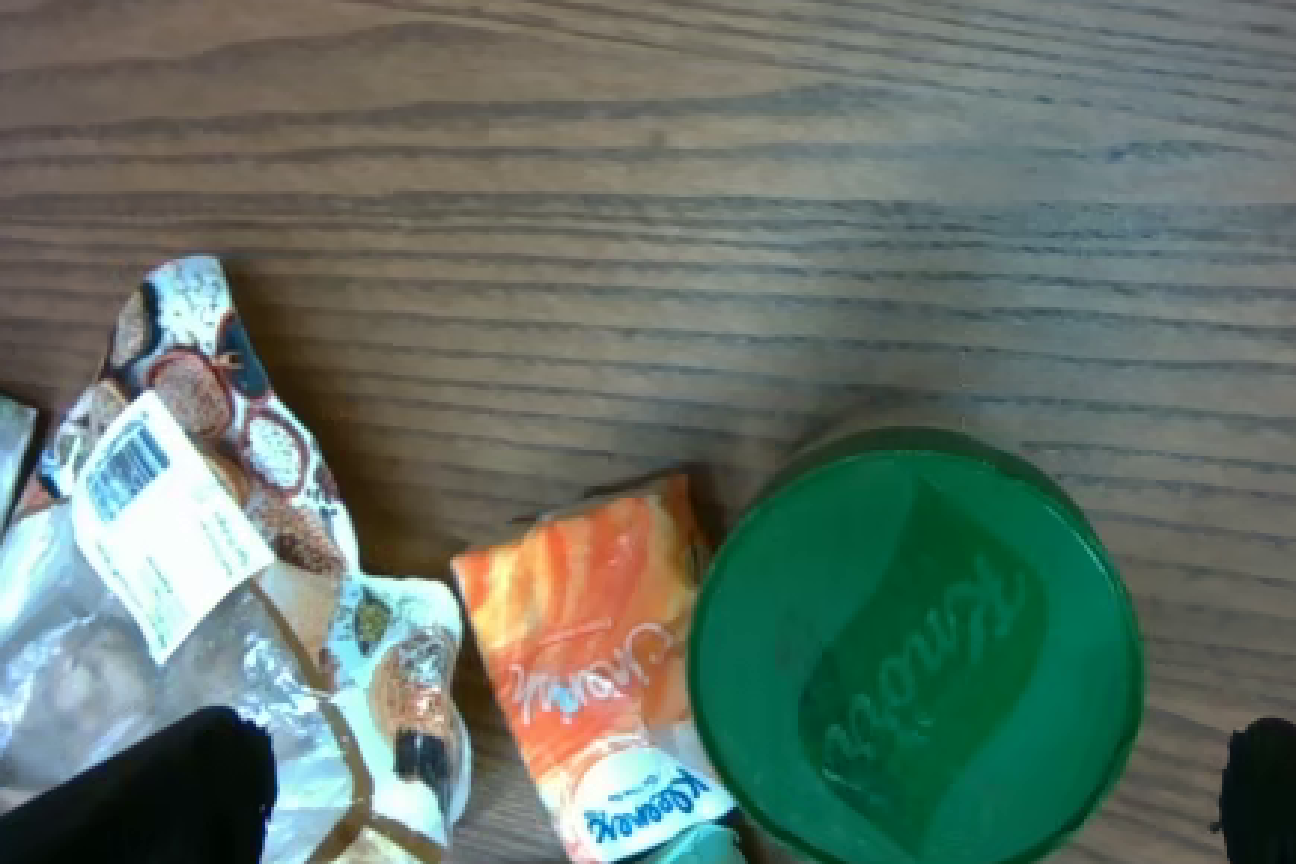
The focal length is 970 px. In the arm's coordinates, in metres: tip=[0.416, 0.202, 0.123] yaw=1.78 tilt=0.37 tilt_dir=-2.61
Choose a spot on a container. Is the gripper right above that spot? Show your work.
Container: at (916, 656)
Spot straight below the gripper: (804, 629)
Error right in the image ≈ 0.016 m
Error up in the image ≈ -0.002 m
Image right, in the arm's axes = (cos(yaw), sin(yaw)) = (cos(1.78), sin(1.78)) = (-0.208, 0.978)
Image up, in the arm's axes = (-sin(yaw), cos(yaw)) = (-0.978, -0.208)
Move = error right × image right + error up × image up = 0.016 × (-0.208, 0.978) + (-0.002) × (-0.978, -0.208) = (-0.001, 0.016) m
New position = tip + move = (0.416, 0.202) + (-0.001, 0.016) = (0.415, 0.218) m
Distance to move = √((-0.001)² + 0.016²) = 0.016 m
Lined up (within 0.02 m)? 0.016 < 0.02, so yes
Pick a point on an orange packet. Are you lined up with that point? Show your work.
Orange packet: at (591, 659)
Spot straight below the gripper: (804, 629)
Error right in the image ≈ -0.049 m
Error up in the image ≈ -0.024 m
Image right, in the arm's axes = (cos(yaw), sin(yaw)) = (cos(1.78), sin(1.78)) = (-0.208, 0.978)
Image up, in the arm's axes = (-sin(yaw), cos(yaw)) = (-0.978, -0.208)
Move = error right × image right + error up × image up = -0.049 × (-0.208, 0.978) + (-0.024) × (-0.978, -0.208) = (0.034, -0.043) m
New position = tip + move = (0.416, 0.202) + (0.034, -0.043) = (0.450, 0.159) m
Distance to move = √(0.034² + (-0.043)²) = 0.055 m
Lined up (within 0.02 m)? 0.055 ≥ 0.02, so no
